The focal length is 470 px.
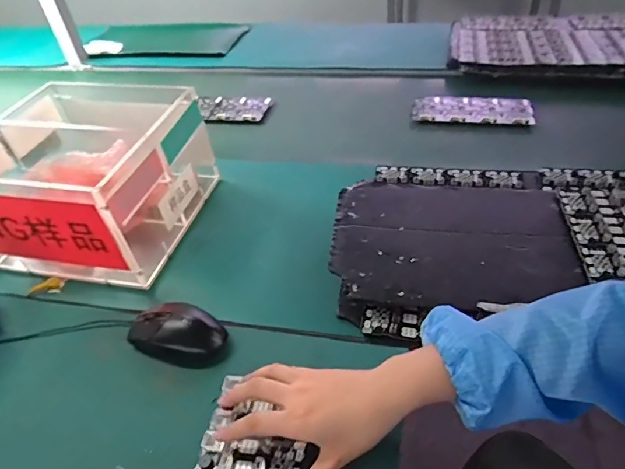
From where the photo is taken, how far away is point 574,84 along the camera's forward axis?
93.9cm

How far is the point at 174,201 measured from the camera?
67.4cm

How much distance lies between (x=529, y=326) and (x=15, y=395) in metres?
0.510

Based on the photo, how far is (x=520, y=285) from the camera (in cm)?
54.4

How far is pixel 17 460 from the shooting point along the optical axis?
449mm

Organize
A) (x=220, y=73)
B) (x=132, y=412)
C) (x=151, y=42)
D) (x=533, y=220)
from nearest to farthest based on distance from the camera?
1. (x=132, y=412)
2. (x=533, y=220)
3. (x=220, y=73)
4. (x=151, y=42)

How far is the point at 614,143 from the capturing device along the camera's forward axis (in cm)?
84.2

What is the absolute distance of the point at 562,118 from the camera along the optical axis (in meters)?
0.844

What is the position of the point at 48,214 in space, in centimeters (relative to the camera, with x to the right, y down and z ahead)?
(-31.4, -2.4, 57.2)

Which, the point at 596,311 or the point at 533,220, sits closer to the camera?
the point at 596,311

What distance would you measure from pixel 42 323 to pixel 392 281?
16.63 inches

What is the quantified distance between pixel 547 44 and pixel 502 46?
9.0 cm

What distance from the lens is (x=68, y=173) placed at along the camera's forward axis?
70.4cm

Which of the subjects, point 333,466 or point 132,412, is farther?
point 132,412

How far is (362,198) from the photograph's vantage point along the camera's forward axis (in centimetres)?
66.3

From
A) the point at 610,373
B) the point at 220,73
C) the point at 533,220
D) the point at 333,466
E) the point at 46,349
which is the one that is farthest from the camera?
the point at 220,73

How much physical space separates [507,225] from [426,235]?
10.8 cm

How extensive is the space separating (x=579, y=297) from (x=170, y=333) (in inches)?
15.60

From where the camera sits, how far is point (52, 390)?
0.508m

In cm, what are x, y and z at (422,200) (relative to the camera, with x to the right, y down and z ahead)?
(15.5, -4.7, 65.2)

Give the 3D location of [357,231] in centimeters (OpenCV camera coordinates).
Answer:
(6.0, -0.4, 62.0)

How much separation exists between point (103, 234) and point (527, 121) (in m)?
0.718

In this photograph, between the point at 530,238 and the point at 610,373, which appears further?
the point at 530,238
